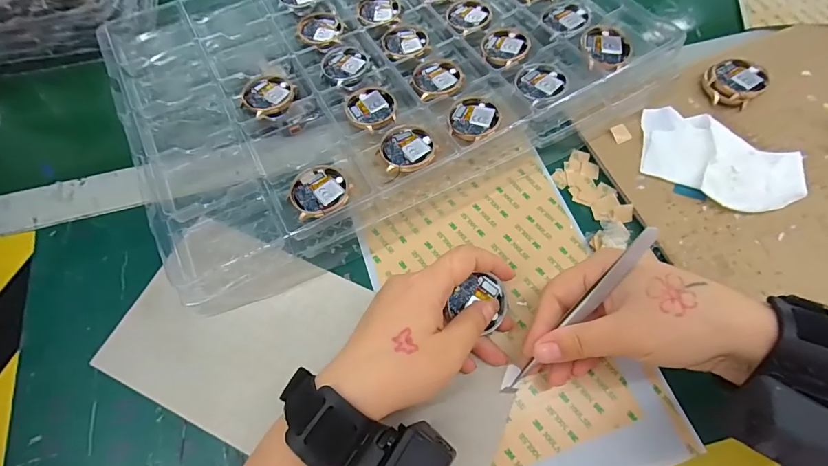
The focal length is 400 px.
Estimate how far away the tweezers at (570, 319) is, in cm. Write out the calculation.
Opposite edges: (657, 230), (501, 391)
True span parallel to the image plane ≈ 14.0 cm
Span in the image = √((657 - 501)² + (391 - 230)²) = 224 px
Depth = focal length × true span / span in the image = 400 × 14.0 / 224 = 25.0 cm
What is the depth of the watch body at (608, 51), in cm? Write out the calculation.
Opposite edges: (580, 47), (631, 47)
True span parallel to the image plane ≈ 4.5 cm
Span in the image = 631 - 580 = 51 px
Depth = focal length × true span / span in the image = 400 × 4.5 / 51 = 35.3 cm
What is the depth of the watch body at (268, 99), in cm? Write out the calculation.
Opposite edges: (240, 97), (295, 96)
True span parallel to the image plane ≈ 4.9 cm
Span in the image = √((295 - 240)² + (97 - 96)²) = 55 px
Depth = focal length × true span / span in the image = 400 × 4.9 / 55 = 35.6 cm
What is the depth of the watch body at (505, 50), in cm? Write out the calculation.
Opposite edges: (480, 46), (530, 46)
True span parallel to the image plane ≈ 4.6 cm
Span in the image = 530 - 480 = 50 px
Depth = focal length × true span / span in the image = 400 × 4.6 / 50 = 36.8 cm
